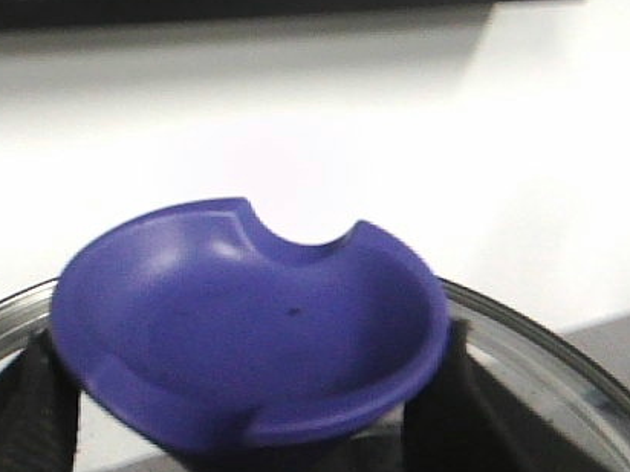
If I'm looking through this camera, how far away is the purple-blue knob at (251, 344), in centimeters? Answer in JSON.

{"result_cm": 11.8}

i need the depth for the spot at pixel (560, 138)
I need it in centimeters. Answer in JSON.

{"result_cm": 57.3}

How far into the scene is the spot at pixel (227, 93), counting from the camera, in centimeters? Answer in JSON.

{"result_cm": 42.6}

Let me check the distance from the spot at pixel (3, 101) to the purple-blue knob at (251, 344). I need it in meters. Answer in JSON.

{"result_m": 0.299}

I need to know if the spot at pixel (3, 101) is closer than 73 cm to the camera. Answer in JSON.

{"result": true}

